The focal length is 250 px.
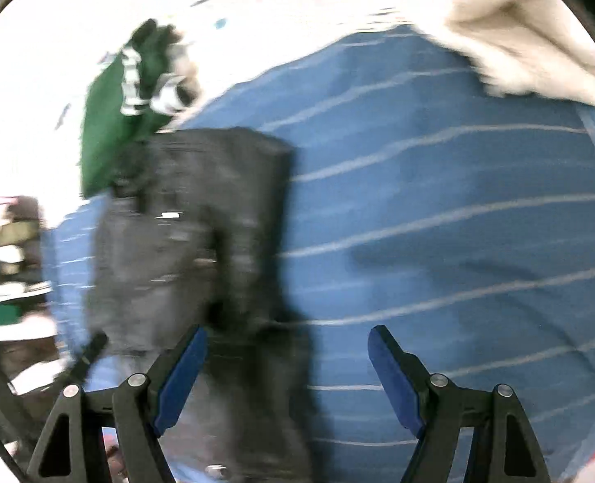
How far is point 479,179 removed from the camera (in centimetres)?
12.5

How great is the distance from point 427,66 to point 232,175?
180mm

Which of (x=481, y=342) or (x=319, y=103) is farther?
(x=319, y=103)

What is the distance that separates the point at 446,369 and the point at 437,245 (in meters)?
0.09

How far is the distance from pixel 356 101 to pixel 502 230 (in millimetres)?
132

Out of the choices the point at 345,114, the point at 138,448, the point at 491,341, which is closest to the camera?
the point at 138,448

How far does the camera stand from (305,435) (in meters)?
0.18

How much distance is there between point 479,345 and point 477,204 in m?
0.09

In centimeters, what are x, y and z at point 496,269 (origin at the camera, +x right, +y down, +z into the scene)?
(12.6, 1.5, 12.1)

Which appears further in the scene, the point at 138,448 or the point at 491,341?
the point at 491,341

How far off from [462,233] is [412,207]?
0.120 feet

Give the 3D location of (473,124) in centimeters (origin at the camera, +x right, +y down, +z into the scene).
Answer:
(11.9, -8.1, 12.5)

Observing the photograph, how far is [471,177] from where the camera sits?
0.13 m

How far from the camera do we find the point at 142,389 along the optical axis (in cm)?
5.8

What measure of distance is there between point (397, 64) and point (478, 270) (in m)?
0.16

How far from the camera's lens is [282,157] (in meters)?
0.19

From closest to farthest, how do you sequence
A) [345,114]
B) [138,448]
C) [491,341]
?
1. [138,448]
2. [491,341]
3. [345,114]

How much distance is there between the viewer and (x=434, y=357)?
136 millimetres

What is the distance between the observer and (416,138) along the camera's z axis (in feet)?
0.47

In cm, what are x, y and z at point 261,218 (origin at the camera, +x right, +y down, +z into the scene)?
(-2.7, -1.8, 18.9)

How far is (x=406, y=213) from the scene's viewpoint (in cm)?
14.7

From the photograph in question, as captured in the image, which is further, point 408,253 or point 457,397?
point 408,253

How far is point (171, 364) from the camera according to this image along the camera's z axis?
73 mm
